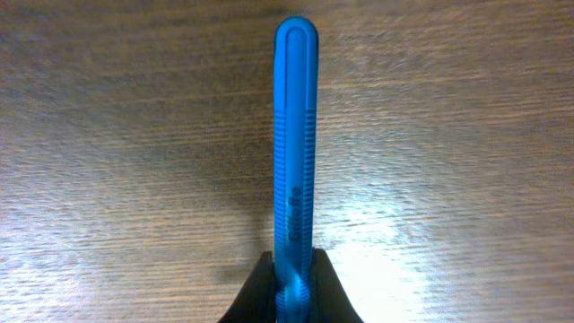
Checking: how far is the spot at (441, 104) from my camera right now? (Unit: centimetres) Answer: I'd estimate 9.9 cm.
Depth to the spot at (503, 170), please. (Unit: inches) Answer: The depth is 4.2 in.
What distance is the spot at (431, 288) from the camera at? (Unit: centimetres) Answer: 12.5 cm, roughly.
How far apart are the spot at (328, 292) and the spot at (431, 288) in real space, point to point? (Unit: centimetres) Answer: It comes to 8.4 cm.
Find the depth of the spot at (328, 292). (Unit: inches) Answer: About 2.6 in.
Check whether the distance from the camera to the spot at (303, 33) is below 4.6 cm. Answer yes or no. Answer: no
